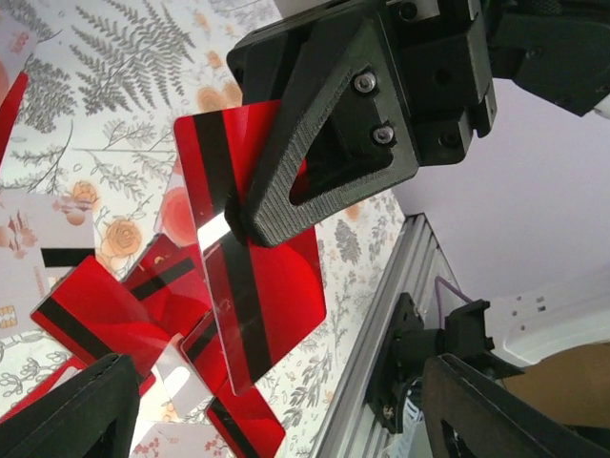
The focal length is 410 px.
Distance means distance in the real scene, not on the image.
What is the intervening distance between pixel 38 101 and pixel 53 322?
0.147 meters

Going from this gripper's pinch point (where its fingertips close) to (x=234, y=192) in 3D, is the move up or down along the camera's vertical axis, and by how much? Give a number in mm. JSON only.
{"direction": "up", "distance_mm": 45}

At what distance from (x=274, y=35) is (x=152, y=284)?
0.694 ft

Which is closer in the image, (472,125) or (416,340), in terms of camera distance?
(472,125)

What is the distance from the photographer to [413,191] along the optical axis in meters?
0.780

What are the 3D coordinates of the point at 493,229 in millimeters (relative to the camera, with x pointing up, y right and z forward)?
(-1, 337, 765)

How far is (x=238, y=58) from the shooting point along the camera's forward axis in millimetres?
168

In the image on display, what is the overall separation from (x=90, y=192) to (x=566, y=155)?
0.670m

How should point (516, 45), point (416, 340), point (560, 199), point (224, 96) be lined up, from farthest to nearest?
point (560, 199), point (416, 340), point (224, 96), point (516, 45)

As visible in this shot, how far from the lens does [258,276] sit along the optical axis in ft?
0.423

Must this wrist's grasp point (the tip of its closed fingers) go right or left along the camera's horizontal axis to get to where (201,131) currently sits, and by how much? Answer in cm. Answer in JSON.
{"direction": "left", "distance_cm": 2.3}

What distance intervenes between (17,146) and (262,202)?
216 mm

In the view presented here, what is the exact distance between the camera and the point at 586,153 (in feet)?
2.111

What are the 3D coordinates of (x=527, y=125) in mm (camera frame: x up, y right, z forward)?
(158, 338, 650)

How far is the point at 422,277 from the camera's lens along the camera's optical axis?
2.362ft

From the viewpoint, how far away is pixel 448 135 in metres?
0.159

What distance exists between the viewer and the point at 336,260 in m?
0.518

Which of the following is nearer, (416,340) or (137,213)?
(137,213)

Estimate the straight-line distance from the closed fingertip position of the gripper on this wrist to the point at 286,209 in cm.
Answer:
5.0

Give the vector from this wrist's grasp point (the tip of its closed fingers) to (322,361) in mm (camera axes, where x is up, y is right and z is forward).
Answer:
(-108, 24, 352)

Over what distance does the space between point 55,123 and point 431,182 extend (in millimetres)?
629

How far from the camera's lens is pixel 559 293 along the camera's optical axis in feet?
1.359

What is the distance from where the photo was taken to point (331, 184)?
14.6 centimetres

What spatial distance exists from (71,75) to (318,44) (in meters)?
0.238

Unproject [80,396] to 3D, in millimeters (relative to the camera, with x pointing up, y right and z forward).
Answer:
(-29, -39, 68)

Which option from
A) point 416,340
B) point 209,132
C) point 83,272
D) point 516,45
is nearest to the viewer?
point 209,132

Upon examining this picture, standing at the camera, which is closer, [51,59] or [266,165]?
[266,165]
